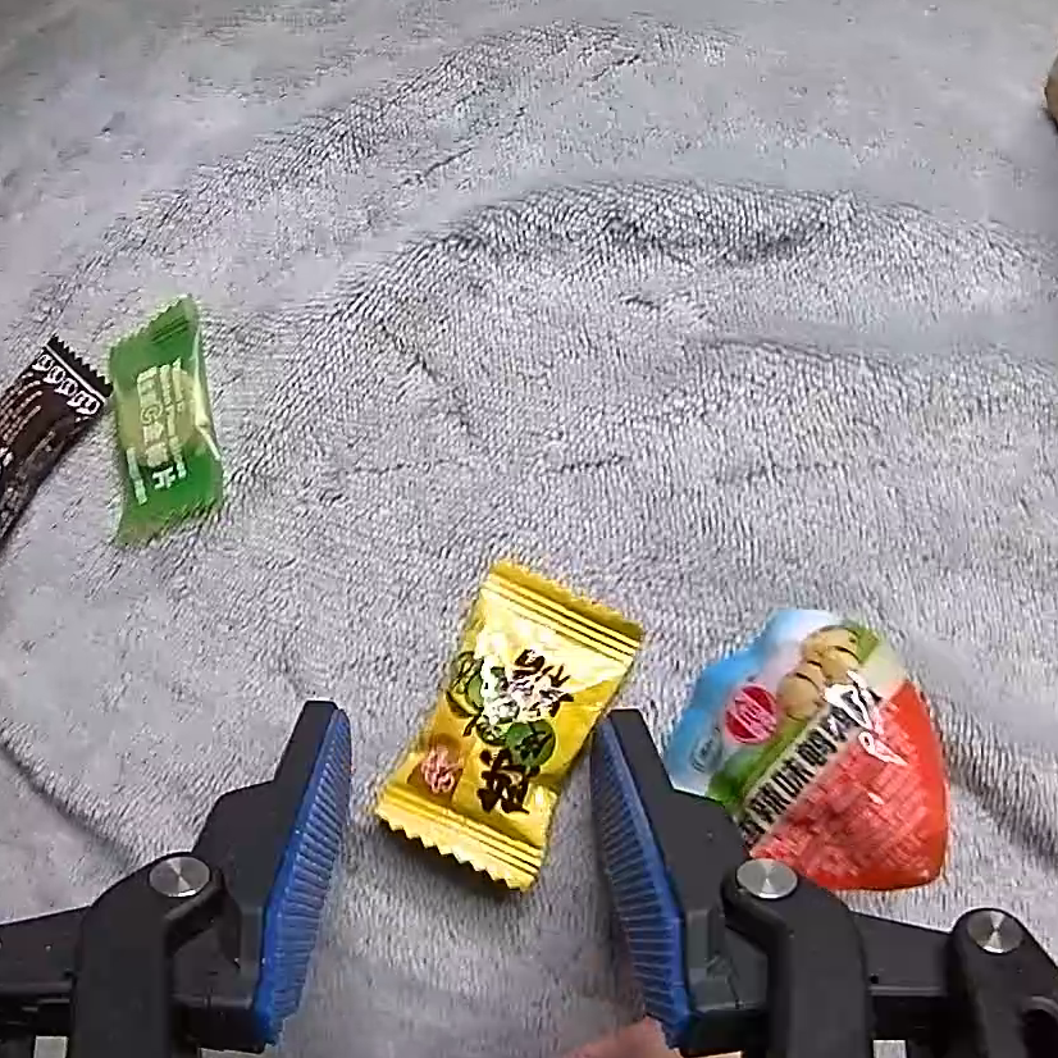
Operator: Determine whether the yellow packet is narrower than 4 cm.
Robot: Yes.
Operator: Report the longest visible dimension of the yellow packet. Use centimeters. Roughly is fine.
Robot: 5 cm, roughly.
